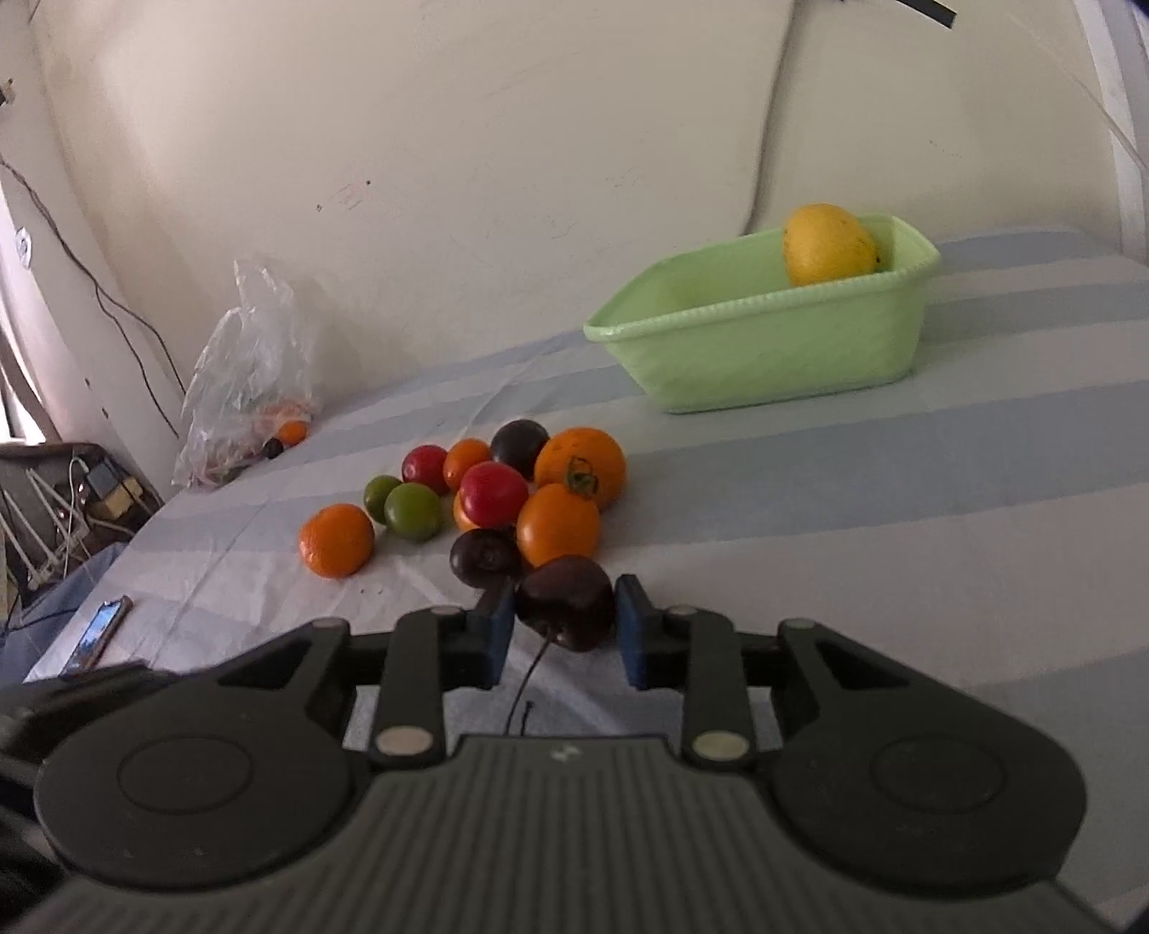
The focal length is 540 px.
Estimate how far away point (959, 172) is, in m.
0.292
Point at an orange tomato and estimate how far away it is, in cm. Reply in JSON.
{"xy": [556, 523], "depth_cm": 18.5}
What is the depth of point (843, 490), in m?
0.167
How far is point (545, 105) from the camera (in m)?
0.375
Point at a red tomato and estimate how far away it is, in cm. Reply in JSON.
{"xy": [492, 494], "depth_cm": 19.8}
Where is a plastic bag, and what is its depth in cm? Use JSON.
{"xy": [253, 381], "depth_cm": 55.4}
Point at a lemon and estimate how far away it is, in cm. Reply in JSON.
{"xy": [827, 244], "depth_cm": 25.0}
